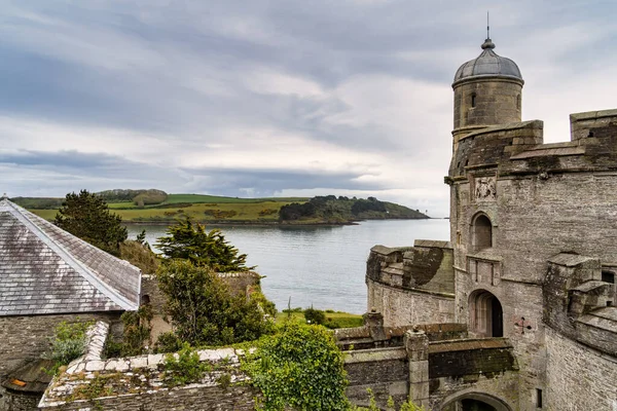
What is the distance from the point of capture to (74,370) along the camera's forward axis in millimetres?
6918

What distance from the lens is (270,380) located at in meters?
7.63

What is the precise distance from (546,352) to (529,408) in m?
1.76

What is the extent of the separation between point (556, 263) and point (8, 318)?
12.6 metres

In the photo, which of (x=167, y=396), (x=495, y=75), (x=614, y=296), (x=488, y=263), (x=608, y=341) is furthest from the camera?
(x=495, y=75)

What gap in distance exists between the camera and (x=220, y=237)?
27.0 meters

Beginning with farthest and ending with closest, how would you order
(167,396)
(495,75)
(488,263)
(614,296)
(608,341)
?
1. (495,75)
2. (488,263)
3. (614,296)
4. (608,341)
5. (167,396)

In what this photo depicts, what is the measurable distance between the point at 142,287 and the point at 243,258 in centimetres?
1255

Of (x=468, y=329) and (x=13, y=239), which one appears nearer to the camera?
(x=13, y=239)

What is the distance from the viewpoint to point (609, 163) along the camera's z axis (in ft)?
33.9

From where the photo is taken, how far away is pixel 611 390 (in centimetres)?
876

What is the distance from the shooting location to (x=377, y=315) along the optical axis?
12.3m

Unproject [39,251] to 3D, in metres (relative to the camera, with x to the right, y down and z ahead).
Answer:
(-6.35, 1.08, 9.96)

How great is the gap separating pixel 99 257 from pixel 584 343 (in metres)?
12.6

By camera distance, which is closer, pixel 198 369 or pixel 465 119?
pixel 198 369

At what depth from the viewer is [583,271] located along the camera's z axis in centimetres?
1010

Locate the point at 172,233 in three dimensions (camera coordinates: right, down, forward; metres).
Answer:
(-8.53, 1.77, 26.44)

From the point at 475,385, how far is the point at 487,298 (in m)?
3.01

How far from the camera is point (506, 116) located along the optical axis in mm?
15758

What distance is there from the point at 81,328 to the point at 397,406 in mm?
7402

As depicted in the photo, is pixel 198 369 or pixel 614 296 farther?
pixel 614 296

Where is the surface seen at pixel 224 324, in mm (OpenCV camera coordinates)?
(-1947, 2759, 9805)

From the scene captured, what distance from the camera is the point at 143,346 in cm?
1002
